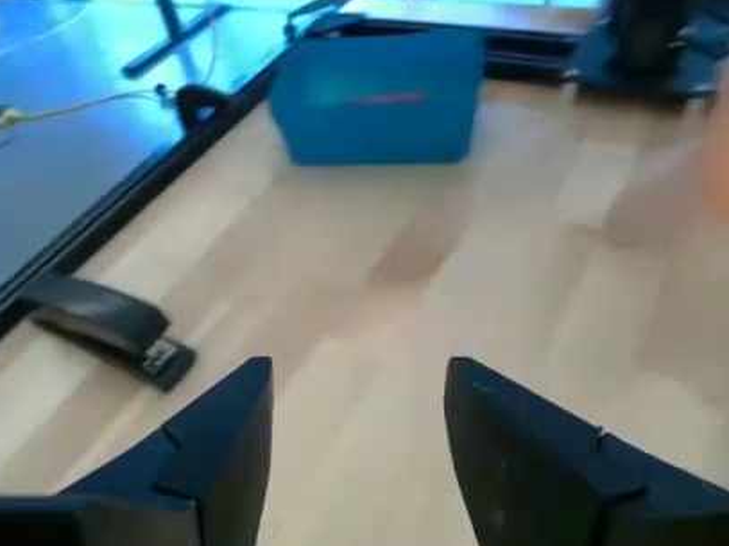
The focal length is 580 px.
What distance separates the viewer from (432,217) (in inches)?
19.51

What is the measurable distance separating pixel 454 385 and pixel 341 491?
0.836 feet

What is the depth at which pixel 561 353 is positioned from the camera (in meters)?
0.388

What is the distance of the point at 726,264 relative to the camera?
428mm

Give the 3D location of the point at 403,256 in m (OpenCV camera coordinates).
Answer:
(0.030, -0.012, 0.466)

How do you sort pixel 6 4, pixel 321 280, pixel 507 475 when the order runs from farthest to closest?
pixel 6 4
pixel 321 280
pixel 507 475

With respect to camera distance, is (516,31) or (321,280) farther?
(516,31)

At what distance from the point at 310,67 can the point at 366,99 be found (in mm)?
87

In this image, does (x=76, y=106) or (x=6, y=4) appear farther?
(x=6, y=4)

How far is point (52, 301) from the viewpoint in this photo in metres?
0.406

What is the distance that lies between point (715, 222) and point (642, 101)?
0.178 m

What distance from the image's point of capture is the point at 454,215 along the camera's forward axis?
495mm

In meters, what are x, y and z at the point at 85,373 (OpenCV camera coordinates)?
(-0.209, 0.075, 0.411)

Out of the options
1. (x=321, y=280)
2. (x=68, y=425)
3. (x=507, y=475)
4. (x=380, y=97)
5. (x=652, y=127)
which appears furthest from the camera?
(x=652, y=127)

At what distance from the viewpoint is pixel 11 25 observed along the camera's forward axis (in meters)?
3.337

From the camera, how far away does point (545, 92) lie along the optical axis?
2.015 ft

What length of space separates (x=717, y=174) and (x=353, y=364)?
307mm

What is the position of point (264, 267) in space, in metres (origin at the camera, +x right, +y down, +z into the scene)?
(-0.084, -0.004, 0.474)

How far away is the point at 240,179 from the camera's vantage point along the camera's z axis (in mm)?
566

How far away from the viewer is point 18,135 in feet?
7.883

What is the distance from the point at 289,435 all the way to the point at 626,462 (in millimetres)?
312

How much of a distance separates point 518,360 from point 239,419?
0.331 meters

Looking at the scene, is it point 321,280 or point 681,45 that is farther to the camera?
point 681,45
